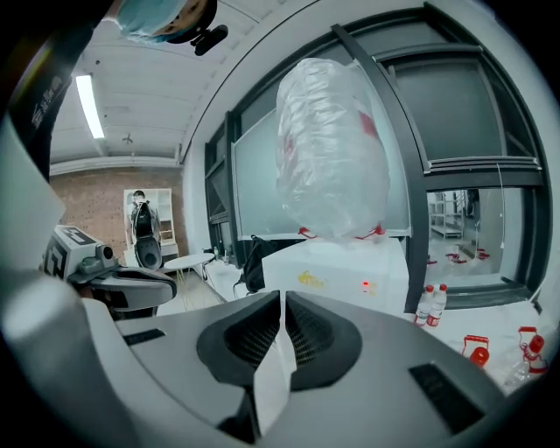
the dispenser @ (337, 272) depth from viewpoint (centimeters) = 20.3
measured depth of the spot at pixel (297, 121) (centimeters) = 25.0
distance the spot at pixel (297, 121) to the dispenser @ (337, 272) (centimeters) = 31.9
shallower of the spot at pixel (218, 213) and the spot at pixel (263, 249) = spot at pixel (263, 249)
